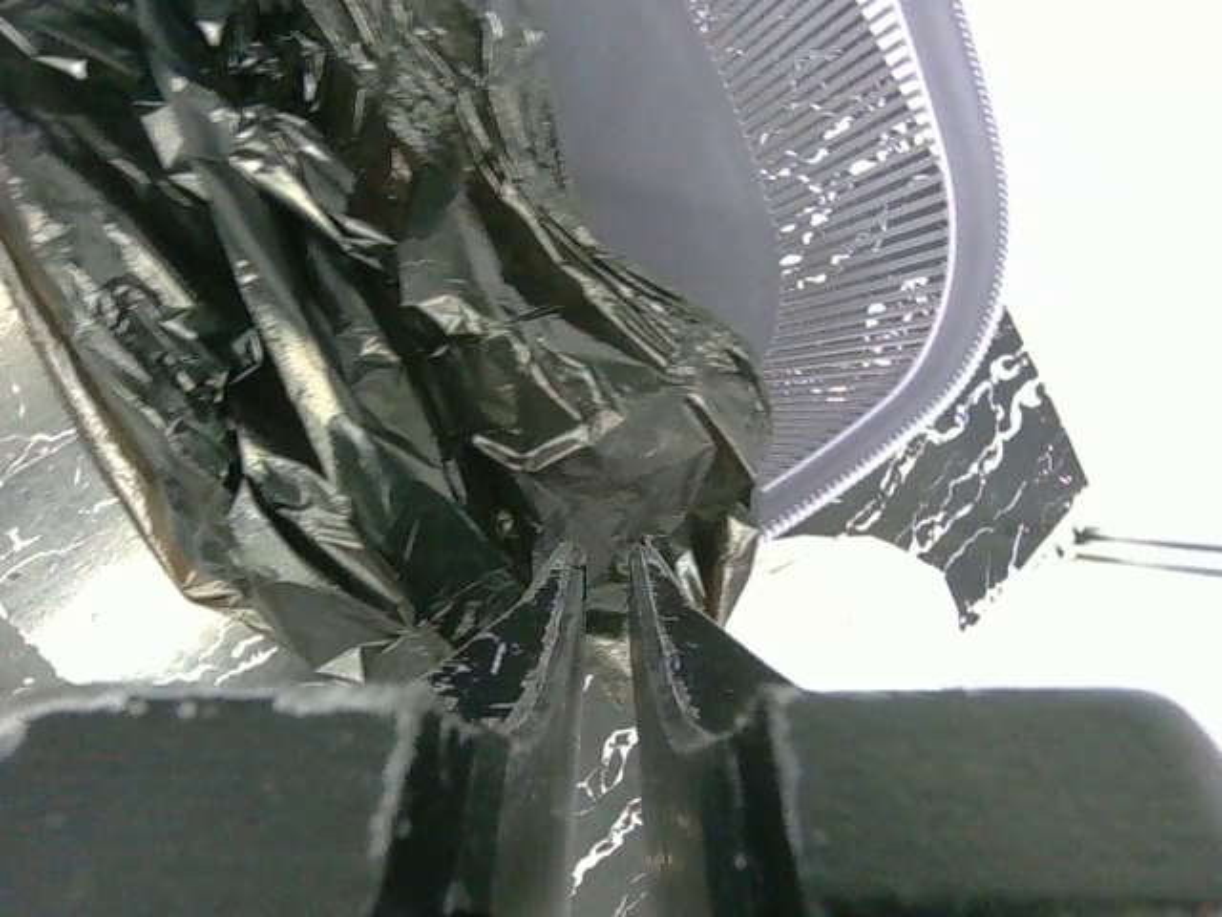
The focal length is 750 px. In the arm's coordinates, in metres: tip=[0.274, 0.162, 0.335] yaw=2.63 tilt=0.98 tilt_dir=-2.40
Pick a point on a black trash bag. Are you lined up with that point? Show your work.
Black trash bag: at (363, 377)
Going straight down, the gripper lands at: (596, 561)
Gap right in the picture ≈ -0.046 m
Gap up in the picture ≈ 0.036 m
Picture right, in the arm's axes = (cos(yaw), sin(yaw)) = (cos(2.63), sin(2.63)) = (-0.872, 0.490)
Picture up, in the arm's axes = (-sin(yaw), cos(yaw)) = (-0.490, -0.872)
Move = gap right × picture right + gap up × picture up = -0.046 × (-0.872, 0.490) + 0.036 × (-0.490, -0.872) = (0.022, -0.054) m
New position = tip + move = (0.274, 0.162) + (0.022, -0.054) = (0.296, 0.108) m
Length of the move = √(0.022² + (-0.054)²) = 0.058 m
Lined up (within 0.02 m)? 0.058 ≥ 0.02, so no
